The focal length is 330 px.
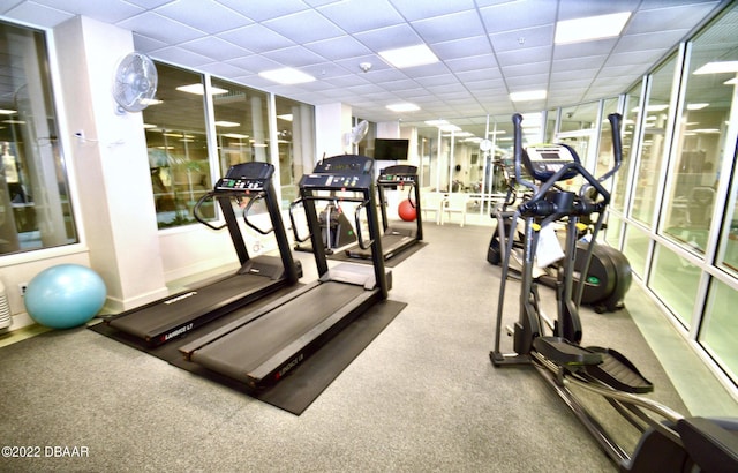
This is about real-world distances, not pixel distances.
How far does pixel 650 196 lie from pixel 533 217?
15.3 ft

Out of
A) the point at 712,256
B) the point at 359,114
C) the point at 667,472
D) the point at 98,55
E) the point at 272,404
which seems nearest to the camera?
the point at 667,472

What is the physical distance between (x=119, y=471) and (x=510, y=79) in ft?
20.5

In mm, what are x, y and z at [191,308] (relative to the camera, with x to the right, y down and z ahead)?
(-1763, 718, 3301)

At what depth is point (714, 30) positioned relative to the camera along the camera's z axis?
128 inches

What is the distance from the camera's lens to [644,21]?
10.6 ft

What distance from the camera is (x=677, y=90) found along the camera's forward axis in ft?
12.0

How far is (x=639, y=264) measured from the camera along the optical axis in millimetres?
5402

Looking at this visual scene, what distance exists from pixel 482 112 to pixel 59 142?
26.4 ft

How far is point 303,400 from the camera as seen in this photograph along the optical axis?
2.20m

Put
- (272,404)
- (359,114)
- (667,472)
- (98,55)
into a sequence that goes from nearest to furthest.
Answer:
1. (667,472)
2. (272,404)
3. (98,55)
4. (359,114)

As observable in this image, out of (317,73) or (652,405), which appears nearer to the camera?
(652,405)

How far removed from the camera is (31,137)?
342 cm

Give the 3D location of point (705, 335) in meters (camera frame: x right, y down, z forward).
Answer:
(2.93, 0.86, 2.89)

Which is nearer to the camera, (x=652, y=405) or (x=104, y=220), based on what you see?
(x=652, y=405)

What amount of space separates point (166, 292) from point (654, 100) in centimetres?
715

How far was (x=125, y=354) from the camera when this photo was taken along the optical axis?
277 centimetres

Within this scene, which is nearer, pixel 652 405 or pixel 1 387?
pixel 652 405

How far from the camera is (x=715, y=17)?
309 centimetres

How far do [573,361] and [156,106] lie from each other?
5.75m

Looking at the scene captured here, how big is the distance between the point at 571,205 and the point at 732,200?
165 centimetres

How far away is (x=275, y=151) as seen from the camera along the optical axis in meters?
6.61

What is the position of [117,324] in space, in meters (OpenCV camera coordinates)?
(-2.29, 0.80, 3.01)
